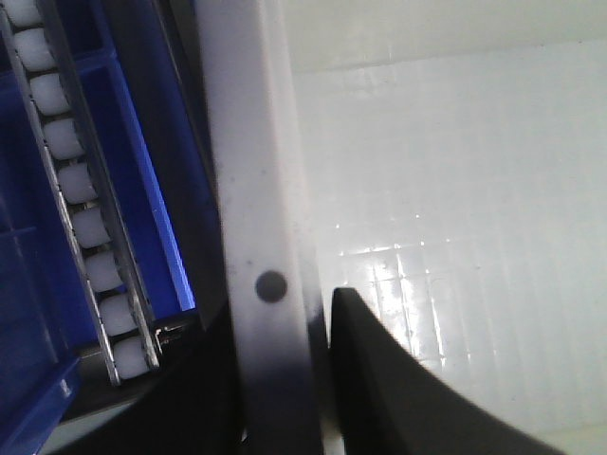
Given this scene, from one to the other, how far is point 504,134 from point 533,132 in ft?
0.07

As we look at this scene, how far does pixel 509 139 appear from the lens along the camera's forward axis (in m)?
0.31

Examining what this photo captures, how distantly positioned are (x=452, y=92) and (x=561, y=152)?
0.272 feet

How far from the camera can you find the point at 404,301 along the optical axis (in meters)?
0.31

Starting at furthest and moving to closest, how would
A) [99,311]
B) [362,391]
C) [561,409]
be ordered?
[99,311] → [561,409] → [362,391]

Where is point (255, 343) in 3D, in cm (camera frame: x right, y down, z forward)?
(-0.7, 2.5, 8.5)

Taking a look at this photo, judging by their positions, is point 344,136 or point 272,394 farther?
point 344,136

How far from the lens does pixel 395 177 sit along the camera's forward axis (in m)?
0.31

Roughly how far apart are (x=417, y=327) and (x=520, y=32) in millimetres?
203

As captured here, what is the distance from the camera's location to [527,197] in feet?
0.99

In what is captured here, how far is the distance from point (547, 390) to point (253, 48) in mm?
305

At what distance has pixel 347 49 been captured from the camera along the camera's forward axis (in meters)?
0.29

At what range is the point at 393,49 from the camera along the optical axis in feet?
0.97

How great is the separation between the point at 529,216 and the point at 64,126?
0.34m

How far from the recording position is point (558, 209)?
309 millimetres

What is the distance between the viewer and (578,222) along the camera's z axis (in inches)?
12.31

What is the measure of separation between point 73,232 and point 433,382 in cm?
33.9

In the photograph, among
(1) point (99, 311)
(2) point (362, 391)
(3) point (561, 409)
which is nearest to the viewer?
(2) point (362, 391)

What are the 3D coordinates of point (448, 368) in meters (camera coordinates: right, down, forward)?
(0.102, 0.106, 0.307)

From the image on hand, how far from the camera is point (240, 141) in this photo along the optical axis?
9.1 centimetres

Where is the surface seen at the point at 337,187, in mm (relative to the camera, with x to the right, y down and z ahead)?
(31, -13, 321)

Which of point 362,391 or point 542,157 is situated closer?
point 362,391

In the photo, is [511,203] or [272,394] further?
[511,203]
